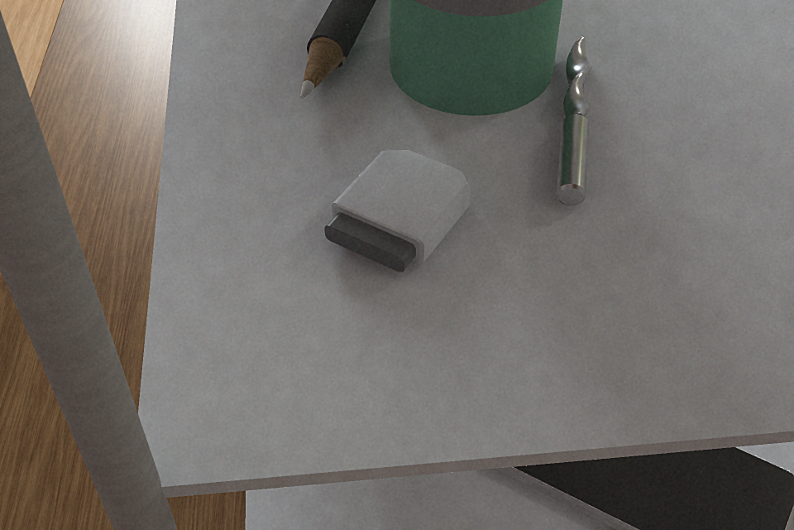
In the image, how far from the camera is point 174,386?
26.7 centimetres

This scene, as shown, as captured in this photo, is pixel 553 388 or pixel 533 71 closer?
pixel 553 388

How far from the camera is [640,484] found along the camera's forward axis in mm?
511

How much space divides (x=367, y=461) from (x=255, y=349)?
0.157 feet

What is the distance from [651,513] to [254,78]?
29.8 cm

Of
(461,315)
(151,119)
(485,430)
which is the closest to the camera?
(485,430)

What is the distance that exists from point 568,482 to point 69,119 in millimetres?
455

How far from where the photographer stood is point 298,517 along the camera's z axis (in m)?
0.51

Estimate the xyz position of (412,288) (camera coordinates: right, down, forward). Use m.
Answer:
(0.004, 0.007, 0.290)

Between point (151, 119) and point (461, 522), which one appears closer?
point (461, 522)

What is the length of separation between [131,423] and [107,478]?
0.68 inches

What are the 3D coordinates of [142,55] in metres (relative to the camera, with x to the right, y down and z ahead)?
(-0.202, -0.166, 0.788)

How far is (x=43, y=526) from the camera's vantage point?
0.51m

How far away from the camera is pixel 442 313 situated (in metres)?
0.28

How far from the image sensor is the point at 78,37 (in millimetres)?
806

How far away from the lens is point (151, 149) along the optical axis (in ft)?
2.33

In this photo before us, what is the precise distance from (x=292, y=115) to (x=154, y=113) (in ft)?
1.39

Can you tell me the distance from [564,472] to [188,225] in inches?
11.17

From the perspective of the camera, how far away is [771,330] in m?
0.28

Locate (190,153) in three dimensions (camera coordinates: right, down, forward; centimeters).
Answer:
(-6.9, -3.7, 33.1)

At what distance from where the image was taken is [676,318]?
282mm

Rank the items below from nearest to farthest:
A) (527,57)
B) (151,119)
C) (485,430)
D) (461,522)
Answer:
(485,430) → (527,57) → (461,522) → (151,119)
